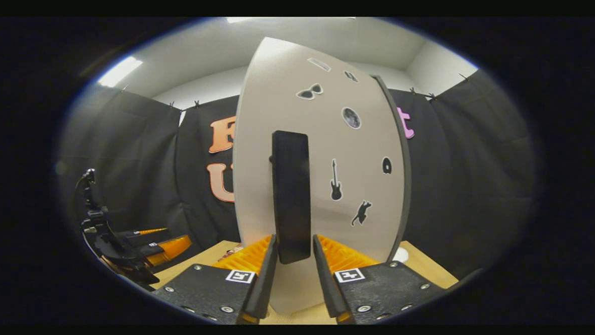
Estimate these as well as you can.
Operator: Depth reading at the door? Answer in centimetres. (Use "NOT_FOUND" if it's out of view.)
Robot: From the viewpoint of this photo, the door is 16.8 centimetres away.
